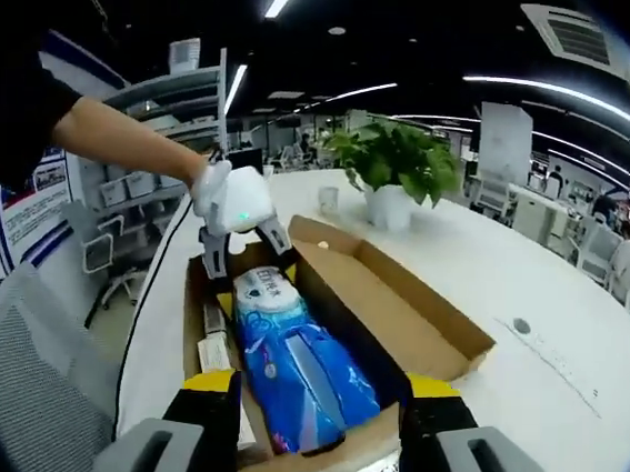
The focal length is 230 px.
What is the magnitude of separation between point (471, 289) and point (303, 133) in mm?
6482

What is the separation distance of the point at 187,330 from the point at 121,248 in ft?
6.27

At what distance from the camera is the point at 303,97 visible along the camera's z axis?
550.0 cm

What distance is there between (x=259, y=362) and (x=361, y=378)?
99mm

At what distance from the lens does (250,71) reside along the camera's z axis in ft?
12.68

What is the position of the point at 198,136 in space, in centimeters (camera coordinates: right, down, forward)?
(-125.4, -112.5, 216.6)

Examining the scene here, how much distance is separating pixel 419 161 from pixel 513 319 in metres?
0.41

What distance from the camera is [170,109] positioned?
2492mm

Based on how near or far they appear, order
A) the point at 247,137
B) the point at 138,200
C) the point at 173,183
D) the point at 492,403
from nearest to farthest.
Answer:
the point at 492,403
the point at 138,200
the point at 173,183
the point at 247,137

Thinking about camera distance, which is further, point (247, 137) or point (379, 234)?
point (247, 137)

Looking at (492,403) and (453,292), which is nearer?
(492,403)

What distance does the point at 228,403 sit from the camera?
0.07 meters

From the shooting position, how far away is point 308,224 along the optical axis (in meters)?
0.38

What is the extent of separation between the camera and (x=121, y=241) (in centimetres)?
155.6

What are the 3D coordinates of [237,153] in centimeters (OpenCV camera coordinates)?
(-86.7, -94.4, 243.3)

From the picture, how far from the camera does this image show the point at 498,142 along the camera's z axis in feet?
11.33

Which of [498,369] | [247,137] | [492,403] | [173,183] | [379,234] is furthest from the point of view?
[247,137]

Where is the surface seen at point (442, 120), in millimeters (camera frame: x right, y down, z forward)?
(3228, -3105, 4895)

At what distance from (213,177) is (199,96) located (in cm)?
340.8

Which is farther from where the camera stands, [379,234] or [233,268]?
[379,234]

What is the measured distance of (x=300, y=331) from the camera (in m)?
0.22

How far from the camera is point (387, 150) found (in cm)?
52.6

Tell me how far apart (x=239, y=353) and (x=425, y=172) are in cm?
55.0
